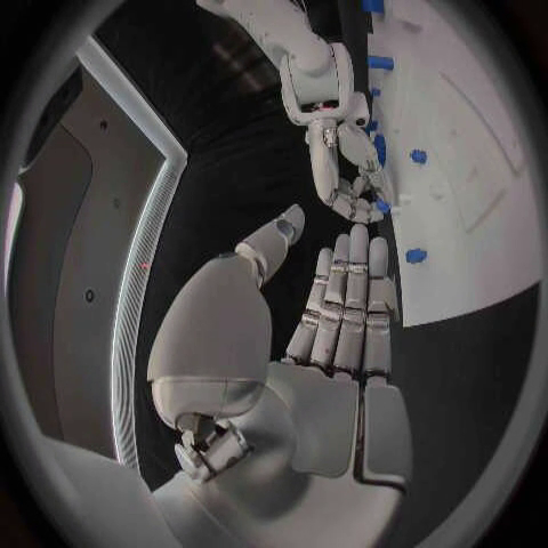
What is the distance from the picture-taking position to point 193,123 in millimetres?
1219

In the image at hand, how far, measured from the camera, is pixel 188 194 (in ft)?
4.177

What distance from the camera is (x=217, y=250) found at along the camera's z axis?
0.954 metres

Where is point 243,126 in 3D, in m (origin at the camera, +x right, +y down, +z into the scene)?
(-0.332, -1.192, 1.260)

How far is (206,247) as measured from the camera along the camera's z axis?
3.286 ft

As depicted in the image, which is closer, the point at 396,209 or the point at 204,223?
the point at 396,209

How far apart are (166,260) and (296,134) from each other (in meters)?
1.353

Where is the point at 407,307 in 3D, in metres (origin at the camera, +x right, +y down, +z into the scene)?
(0.212, 0.042, 0.199)

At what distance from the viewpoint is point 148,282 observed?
1184 millimetres

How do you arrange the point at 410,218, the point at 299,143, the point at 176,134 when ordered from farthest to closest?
1. the point at 176,134
2. the point at 299,143
3. the point at 410,218

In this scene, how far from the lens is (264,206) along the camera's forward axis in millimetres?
915

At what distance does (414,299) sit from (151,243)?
178.0cm

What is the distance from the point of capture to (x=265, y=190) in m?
0.944

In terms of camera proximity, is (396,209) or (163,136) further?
(163,136)

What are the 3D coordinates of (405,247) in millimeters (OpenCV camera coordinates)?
(217, -38, 208)

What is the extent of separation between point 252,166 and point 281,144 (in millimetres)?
253

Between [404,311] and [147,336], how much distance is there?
1623mm

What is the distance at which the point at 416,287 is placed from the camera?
17.4cm

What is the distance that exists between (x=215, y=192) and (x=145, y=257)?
33.26 inches

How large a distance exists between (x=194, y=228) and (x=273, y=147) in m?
0.785

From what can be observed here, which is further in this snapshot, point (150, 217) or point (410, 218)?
point (150, 217)

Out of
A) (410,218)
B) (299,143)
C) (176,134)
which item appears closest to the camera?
(410,218)

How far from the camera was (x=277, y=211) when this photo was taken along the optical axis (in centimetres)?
86.5
